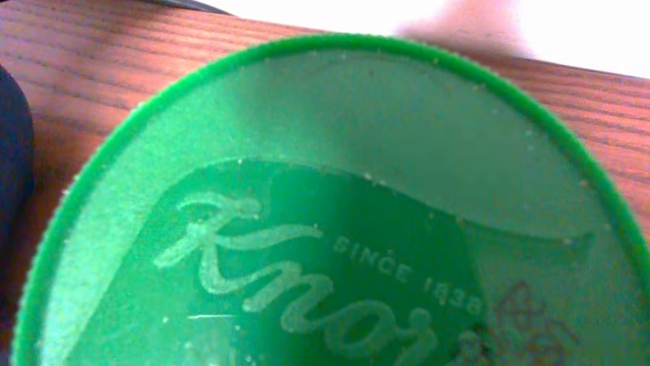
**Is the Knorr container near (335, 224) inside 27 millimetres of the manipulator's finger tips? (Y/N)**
N

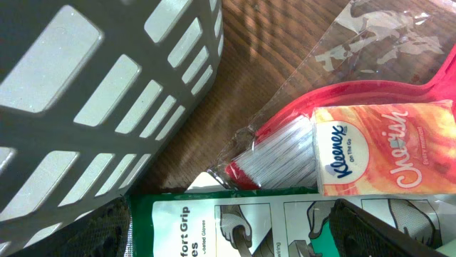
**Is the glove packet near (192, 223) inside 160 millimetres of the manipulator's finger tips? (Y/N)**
Y

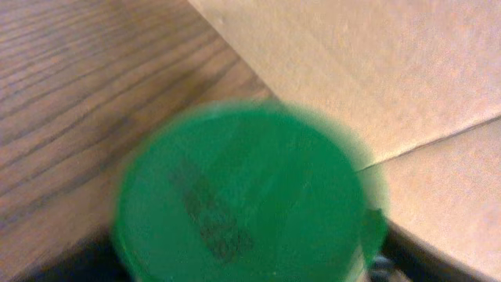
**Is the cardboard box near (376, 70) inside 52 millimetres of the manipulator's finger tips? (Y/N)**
N

